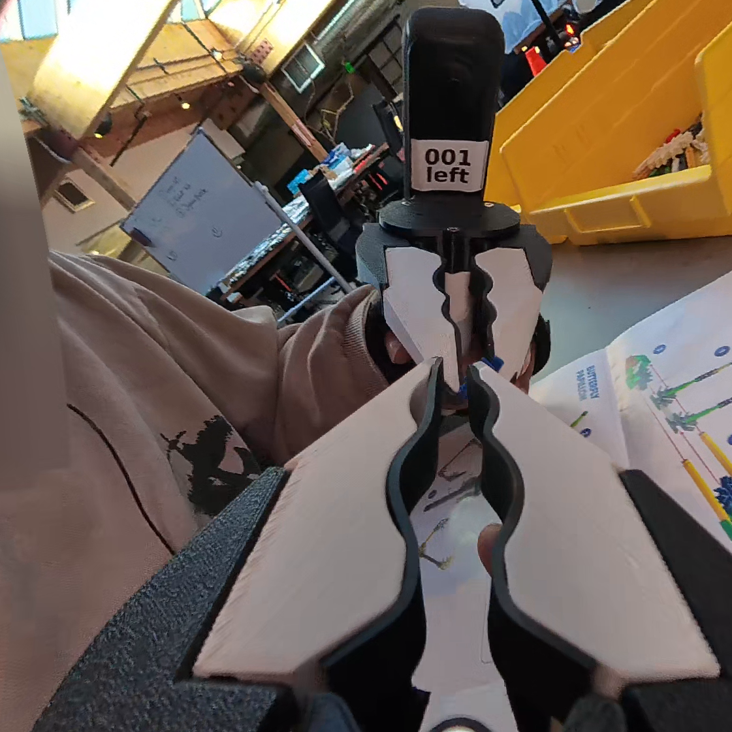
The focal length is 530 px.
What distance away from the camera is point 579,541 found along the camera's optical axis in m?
0.074

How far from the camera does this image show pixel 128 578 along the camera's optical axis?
279 mm

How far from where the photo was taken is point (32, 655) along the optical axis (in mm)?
233

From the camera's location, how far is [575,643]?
60 mm

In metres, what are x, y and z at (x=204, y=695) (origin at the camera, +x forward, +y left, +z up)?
(0.062, 0.018, -0.039)

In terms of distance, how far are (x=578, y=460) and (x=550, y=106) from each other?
42.5 cm

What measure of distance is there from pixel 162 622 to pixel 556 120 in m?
0.470

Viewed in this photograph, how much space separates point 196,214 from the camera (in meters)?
3.252

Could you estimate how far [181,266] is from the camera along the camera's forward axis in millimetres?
3432

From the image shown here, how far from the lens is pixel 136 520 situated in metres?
0.302

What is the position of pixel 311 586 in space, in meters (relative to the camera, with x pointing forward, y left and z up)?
(0.074, 0.007, -0.032)

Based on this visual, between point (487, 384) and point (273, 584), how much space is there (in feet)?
0.216

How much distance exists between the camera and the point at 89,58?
5.566 m

